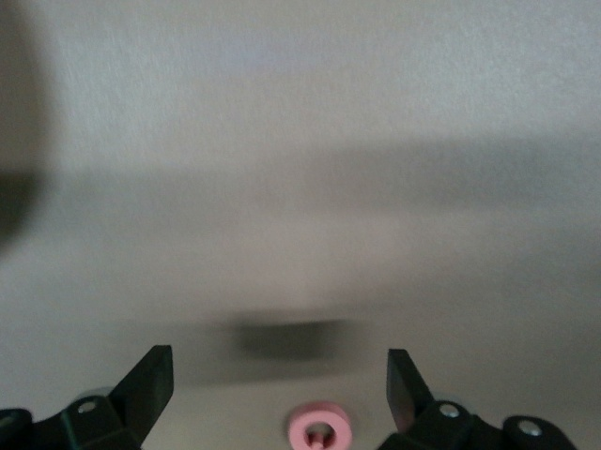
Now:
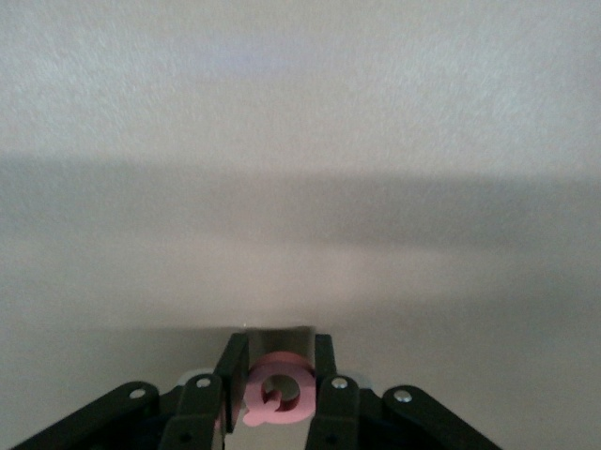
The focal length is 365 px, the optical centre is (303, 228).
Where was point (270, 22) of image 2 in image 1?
[328, 118]
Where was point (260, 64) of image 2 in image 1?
[322, 154]
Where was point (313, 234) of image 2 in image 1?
[378, 289]
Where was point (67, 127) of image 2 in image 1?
[167, 224]
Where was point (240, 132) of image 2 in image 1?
[309, 212]
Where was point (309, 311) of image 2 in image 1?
[379, 353]
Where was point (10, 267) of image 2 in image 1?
[132, 337]
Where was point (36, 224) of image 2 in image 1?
[149, 302]
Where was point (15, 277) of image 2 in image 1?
[136, 344]
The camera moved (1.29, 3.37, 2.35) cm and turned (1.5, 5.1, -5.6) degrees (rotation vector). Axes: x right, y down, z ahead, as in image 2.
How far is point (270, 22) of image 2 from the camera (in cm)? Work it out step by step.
In image 1: (328, 118)
Lens distortion: small
Without the rotation = (328, 118) rotated by (-1.5, -5.1, 5.6) degrees = (305, 130)
Parallax in y = 130 − 22 = 108 px
Pixels from centre = 130 − 228 = -98 px
Depth = (focal length × move down − pixels from centre × move ahead) / parallax = (365 × 3.37 − (-98) × 2.35) / 108 = (1230.05 − (-230.3)) / 108 = 1460.35 / 108 = 13.5 cm
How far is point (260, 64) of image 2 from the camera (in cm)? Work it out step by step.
In image 1: (322, 154)
Lens distortion: small
Without the rotation = (322, 154) rotated by (-1.5, -5.1, 5.6) degrees = (296, 165)
Parallax in y = 165 − 64 = 101 px
Pixels from centre = 165 − 228 = -63 px
Depth = (focal length × move down − pixels from centre × move ahead) / parallax = (365 × 3.37 − (-63) × 2.35) / 101 = (1230.05 − (-148.05)) / 101 = 1378.1 / 101 = 13.6 cm
